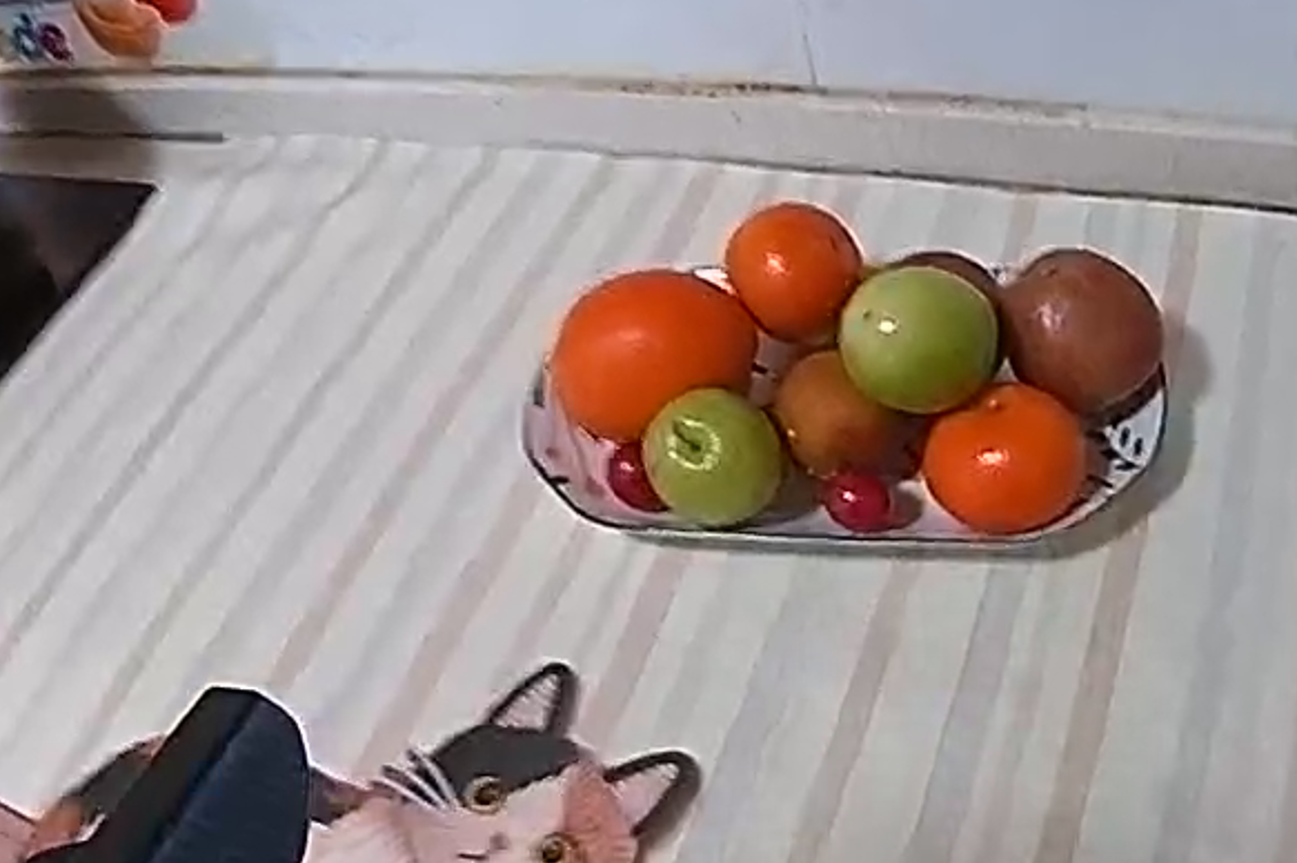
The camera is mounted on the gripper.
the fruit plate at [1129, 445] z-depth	55.3 centimetres
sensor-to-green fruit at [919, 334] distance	50.9 centimetres
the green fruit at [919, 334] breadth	5.9 centimetres
